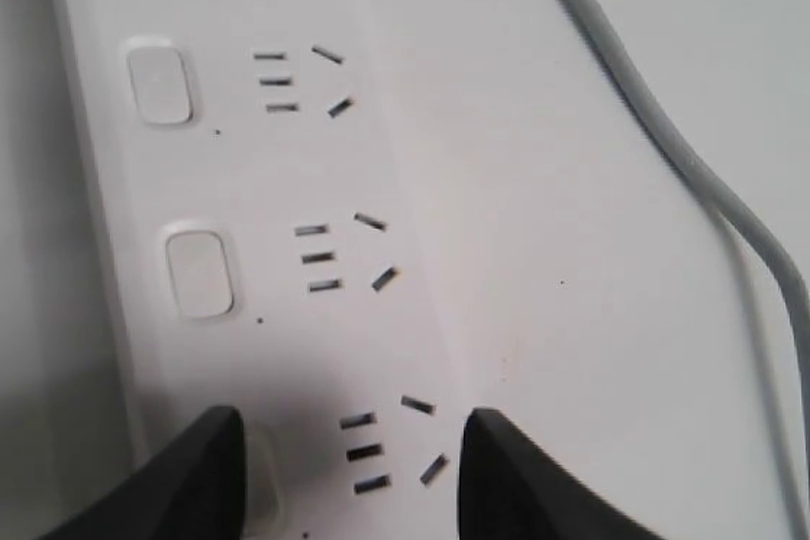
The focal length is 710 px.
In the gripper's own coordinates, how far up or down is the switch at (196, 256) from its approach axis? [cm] 2.9 up
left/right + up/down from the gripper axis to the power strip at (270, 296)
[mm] 17 to the left, 21 up
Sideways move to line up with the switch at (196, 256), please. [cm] 3.2 to the left
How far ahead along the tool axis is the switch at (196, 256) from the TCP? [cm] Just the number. 4.1
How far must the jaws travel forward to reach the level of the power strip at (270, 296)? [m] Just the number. 0.041
